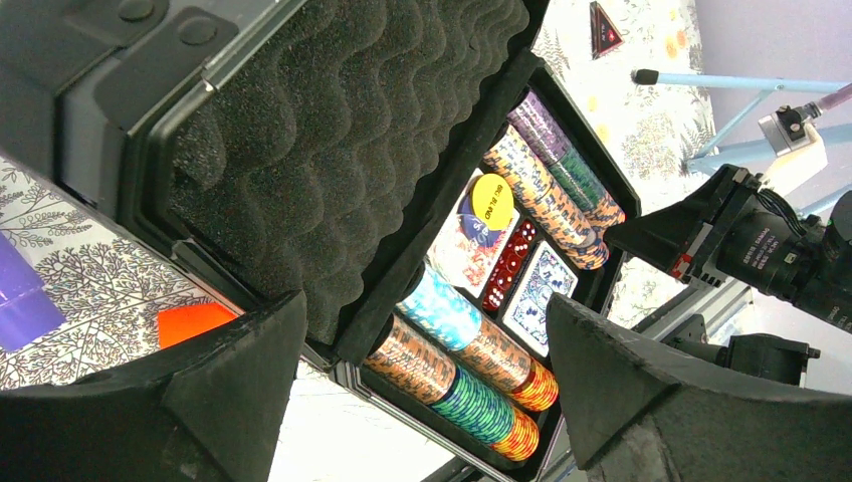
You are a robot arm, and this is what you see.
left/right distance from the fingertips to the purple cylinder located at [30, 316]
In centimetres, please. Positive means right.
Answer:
-18.3
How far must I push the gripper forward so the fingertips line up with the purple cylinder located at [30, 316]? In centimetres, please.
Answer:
2.1
